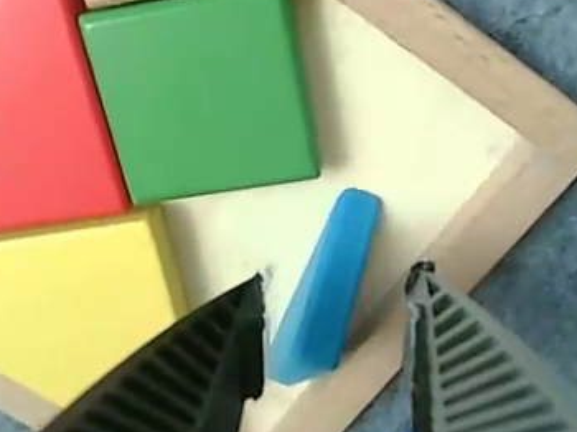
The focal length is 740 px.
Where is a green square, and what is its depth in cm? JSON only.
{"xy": [200, 78], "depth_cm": 12.8}
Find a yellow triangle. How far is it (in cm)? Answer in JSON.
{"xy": [50, 305], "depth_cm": 14.8}
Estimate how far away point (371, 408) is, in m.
0.17
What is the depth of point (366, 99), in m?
0.14
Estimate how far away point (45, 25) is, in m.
0.13
